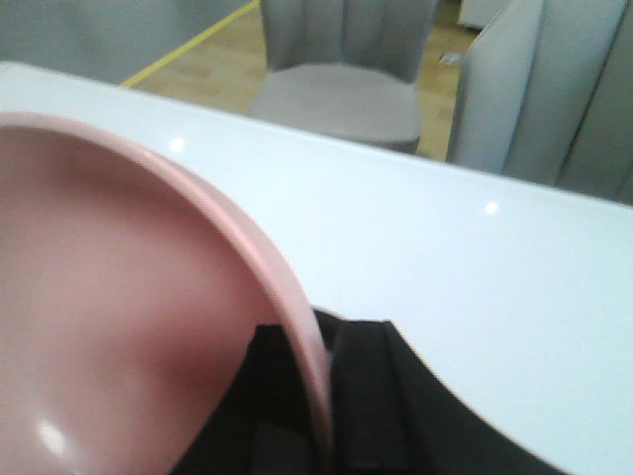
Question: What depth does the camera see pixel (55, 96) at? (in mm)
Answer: 710 mm.

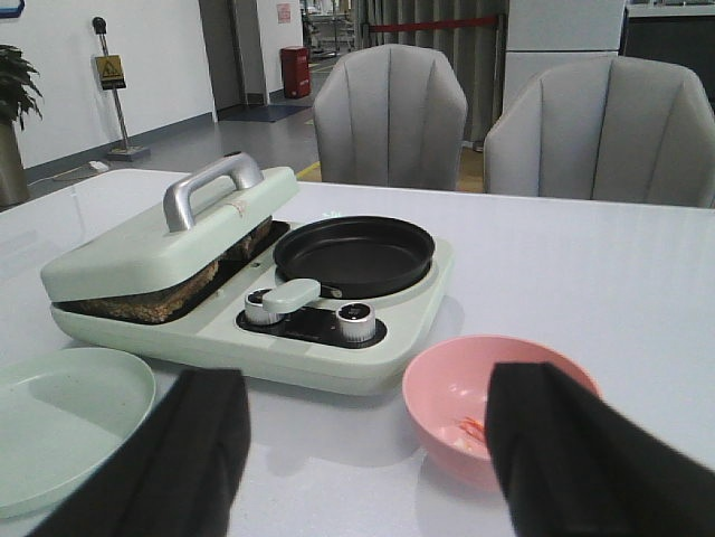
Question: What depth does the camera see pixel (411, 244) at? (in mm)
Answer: 586 mm.

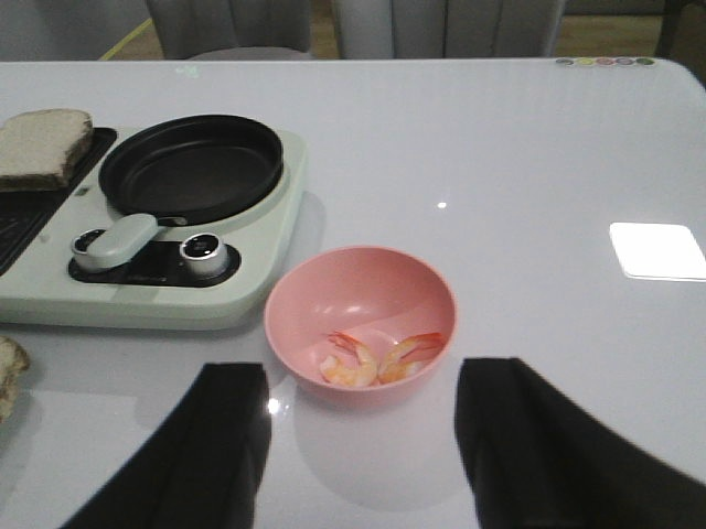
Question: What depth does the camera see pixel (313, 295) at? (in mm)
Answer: 411 mm.

